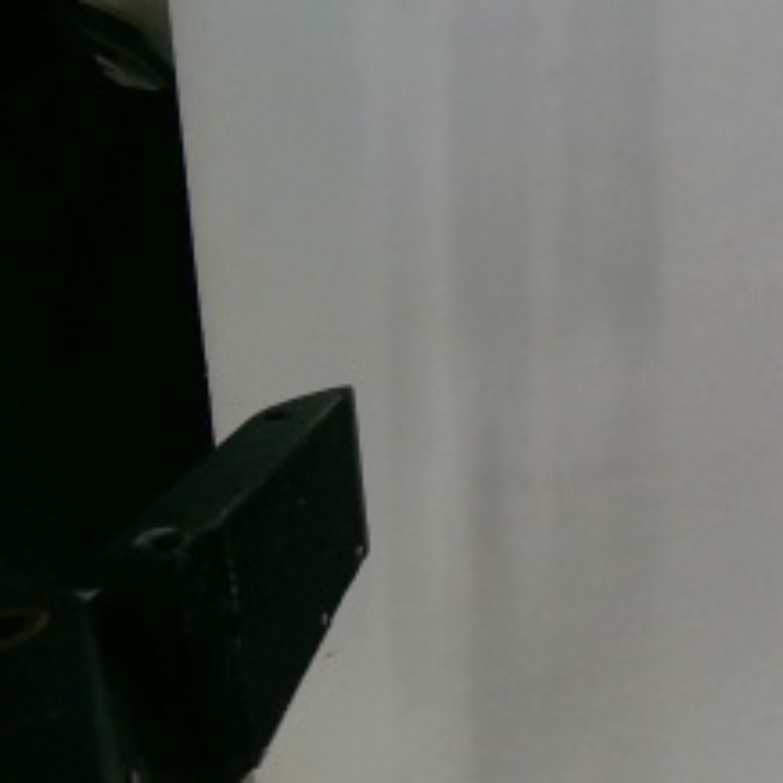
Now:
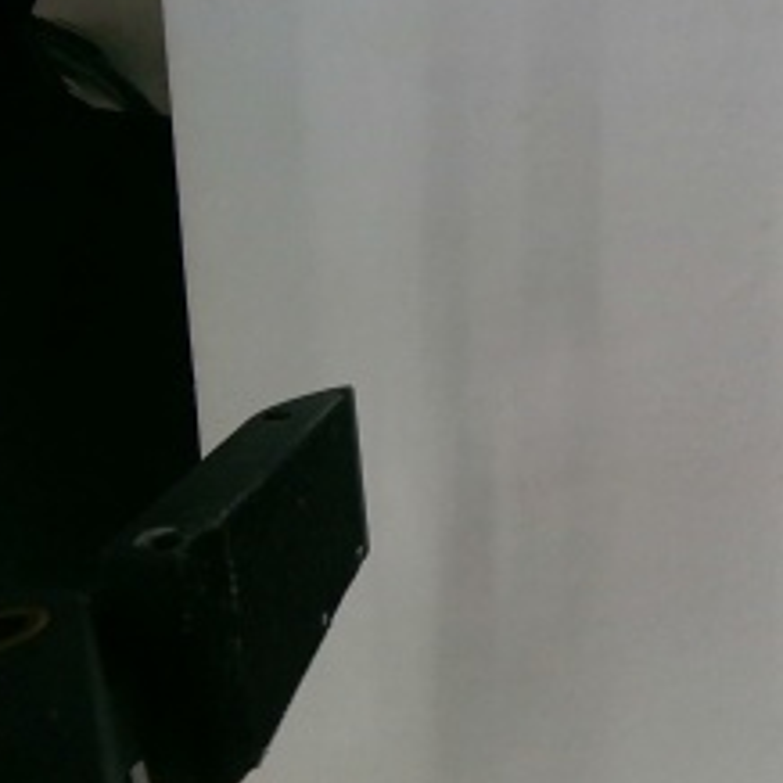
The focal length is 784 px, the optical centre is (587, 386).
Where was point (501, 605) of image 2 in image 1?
[535, 607]
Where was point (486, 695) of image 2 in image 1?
[521, 702]
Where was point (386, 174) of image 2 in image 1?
[407, 143]
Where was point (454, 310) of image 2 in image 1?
[482, 291]
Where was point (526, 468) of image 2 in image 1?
[561, 461]
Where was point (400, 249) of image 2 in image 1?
[423, 225]
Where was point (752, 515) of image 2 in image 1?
out of view
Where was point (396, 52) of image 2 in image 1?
[417, 8]
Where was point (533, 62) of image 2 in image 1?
[566, 16]
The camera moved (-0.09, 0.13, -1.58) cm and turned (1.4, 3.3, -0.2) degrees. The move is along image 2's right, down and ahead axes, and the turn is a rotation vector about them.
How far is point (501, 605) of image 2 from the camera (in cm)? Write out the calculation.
In image 1: (535, 607)
Lens distortion: small
Without the rotation = (535, 607) rotated by (-1.4, -3.3, 0.2) degrees = (488, 629)
Disparity in y = 629 - 605 = 24 px
Pixels from centre = 629 - 386 = 243 px
Depth = (focal length * move down - pixels from centre * move ahead) / disparity = (784 * 0.13 - 243 * (-1.58)) / 24 = (101.92 - (-383.94)) / 24 = 485.86 / 24 = 20.2 cm
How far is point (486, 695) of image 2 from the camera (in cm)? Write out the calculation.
In image 1: (521, 702)
Lens distortion: small
Without the rotation = (521, 702) rotated by (-1.4, -3.3, 0.2) degrees = (473, 726)
Disparity in y = 726 - 695 = 31 px
Pixels from centre = 726 - 386 = 340 px
Depth = (focal length * move down - pixels from centre * move ahead) / disparity = (784 * 0.13 - 340 * (-1.58)) / 31 = (101.92 - (-537.2)) / 31 = 639.12 / 31 = 20.6 cm
